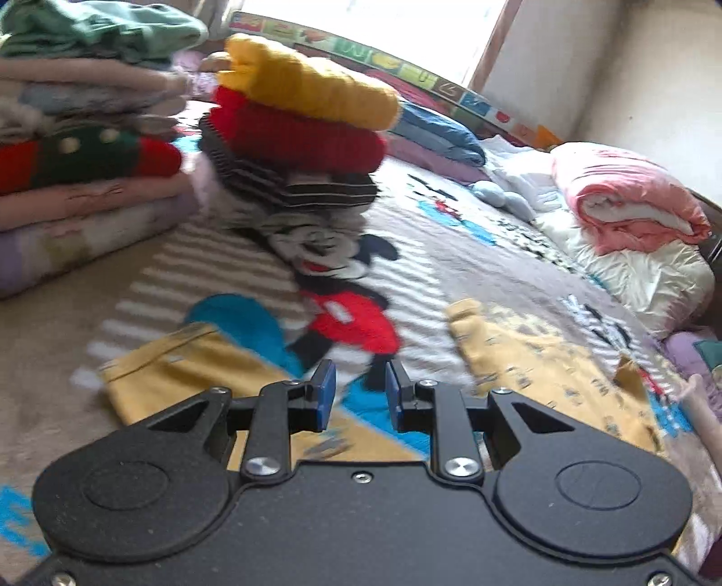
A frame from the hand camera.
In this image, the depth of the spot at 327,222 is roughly 40.8 cm.
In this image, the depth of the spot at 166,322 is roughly 19.5 cm.
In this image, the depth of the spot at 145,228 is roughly 24.8 cm.
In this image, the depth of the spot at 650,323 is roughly 65.5 cm.
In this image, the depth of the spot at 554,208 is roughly 111.7 cm.
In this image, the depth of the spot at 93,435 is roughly 11.5 cm.
